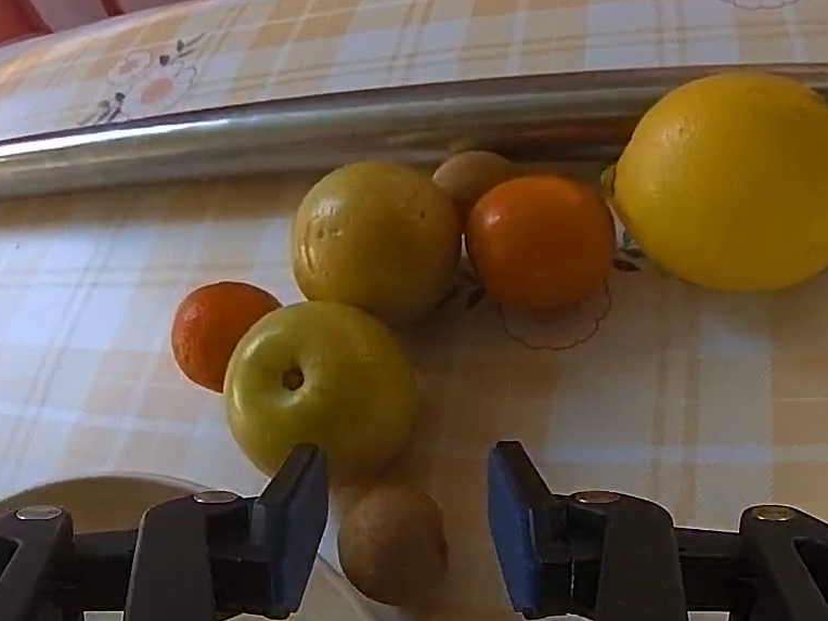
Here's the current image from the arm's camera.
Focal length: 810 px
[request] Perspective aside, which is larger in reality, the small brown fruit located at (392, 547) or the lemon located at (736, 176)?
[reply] the lemon
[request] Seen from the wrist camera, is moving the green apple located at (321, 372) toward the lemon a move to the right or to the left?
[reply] right
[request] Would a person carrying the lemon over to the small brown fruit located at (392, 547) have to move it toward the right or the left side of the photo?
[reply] left
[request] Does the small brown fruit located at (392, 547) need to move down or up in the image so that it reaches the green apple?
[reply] up
